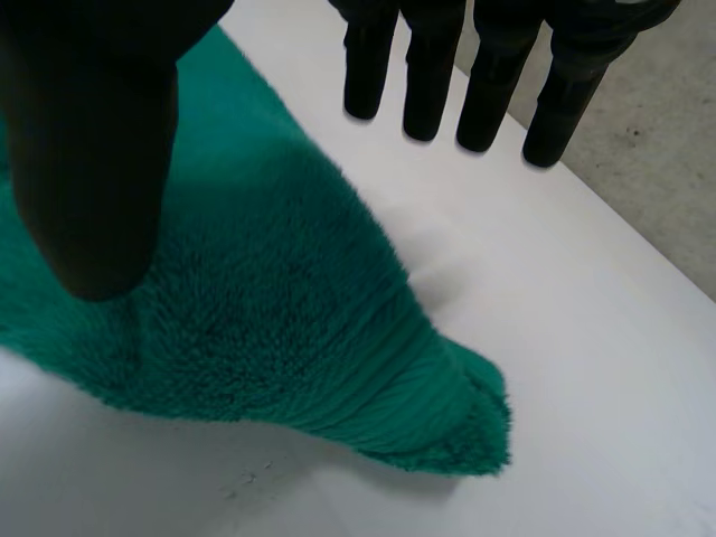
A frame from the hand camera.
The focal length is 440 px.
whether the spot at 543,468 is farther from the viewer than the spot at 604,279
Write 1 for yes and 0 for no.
0
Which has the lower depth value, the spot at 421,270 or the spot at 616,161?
the spot at 421,270
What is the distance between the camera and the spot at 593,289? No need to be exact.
0.33 m
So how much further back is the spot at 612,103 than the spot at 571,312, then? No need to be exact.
0.23 m
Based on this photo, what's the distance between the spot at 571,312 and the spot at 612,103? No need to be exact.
0.36 m
